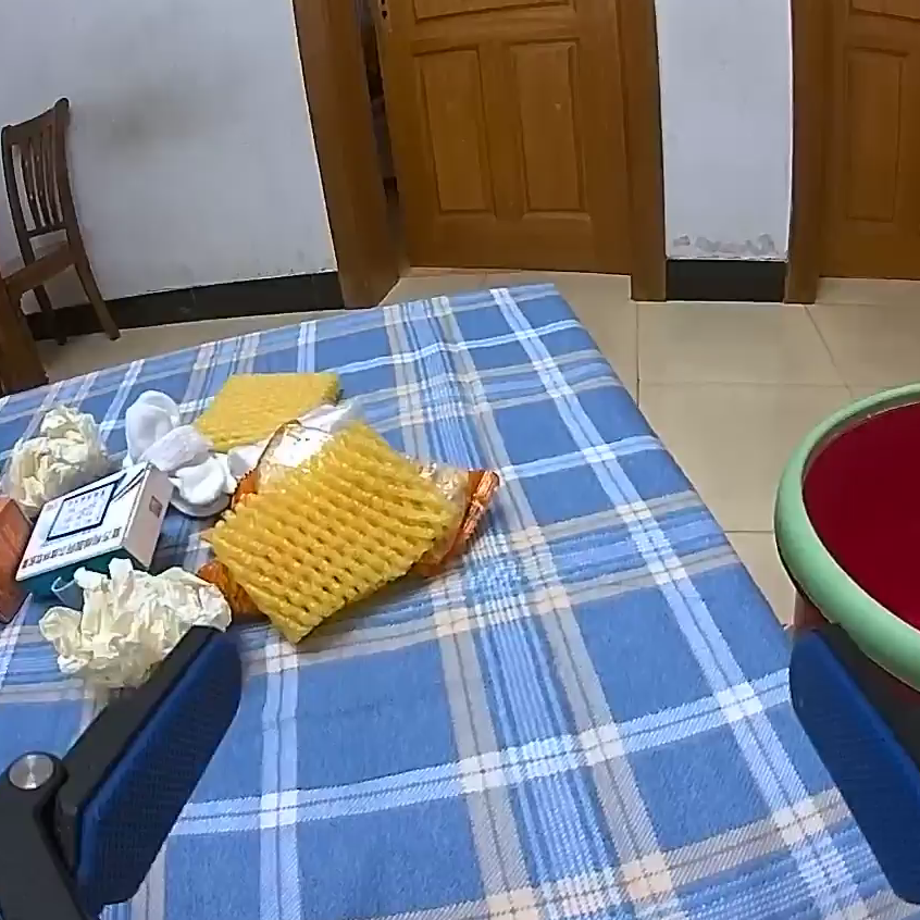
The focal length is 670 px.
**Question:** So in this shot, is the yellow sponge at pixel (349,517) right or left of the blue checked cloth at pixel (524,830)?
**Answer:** Left

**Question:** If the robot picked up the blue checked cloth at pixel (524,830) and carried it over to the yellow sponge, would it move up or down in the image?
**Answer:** Up

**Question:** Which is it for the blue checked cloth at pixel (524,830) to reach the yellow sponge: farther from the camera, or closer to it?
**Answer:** Farther

